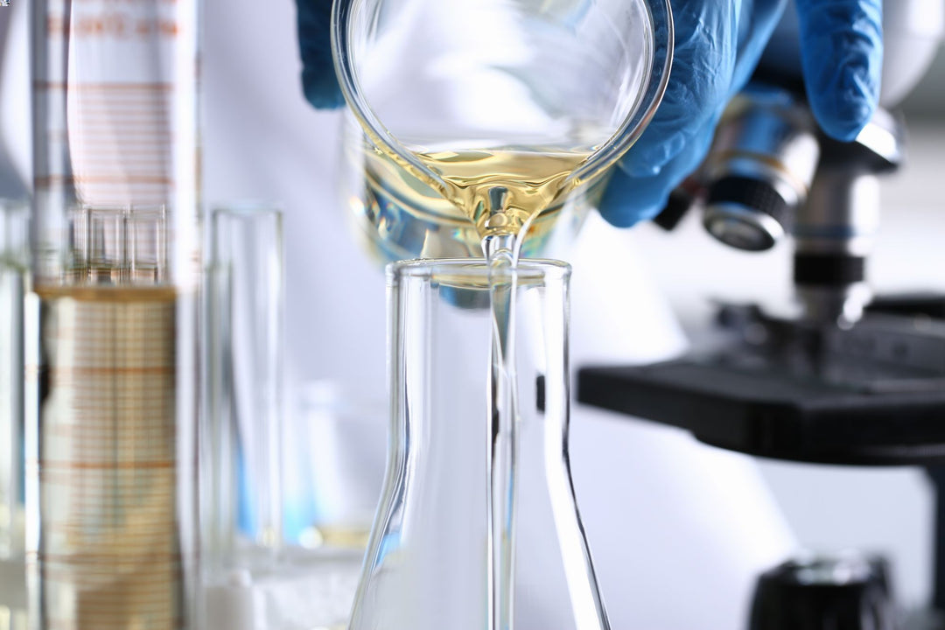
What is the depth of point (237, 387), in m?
0.501
